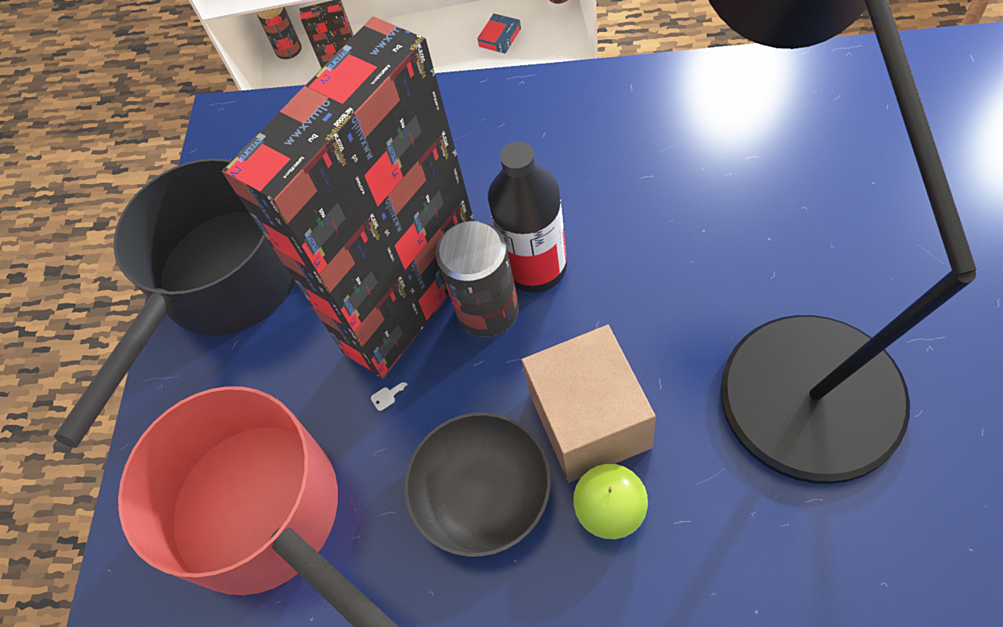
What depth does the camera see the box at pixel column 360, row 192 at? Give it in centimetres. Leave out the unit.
66.4
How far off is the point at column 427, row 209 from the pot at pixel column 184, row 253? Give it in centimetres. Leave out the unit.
35.4
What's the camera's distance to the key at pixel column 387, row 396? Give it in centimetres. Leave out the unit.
83.4
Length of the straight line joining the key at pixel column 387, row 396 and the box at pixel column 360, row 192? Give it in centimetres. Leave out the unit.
24.9
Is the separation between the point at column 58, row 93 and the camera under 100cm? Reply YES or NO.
NO
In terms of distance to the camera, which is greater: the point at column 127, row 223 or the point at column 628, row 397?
point at column 127, row 223
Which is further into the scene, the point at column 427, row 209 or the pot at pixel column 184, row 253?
pot at pixel column 184, row 253
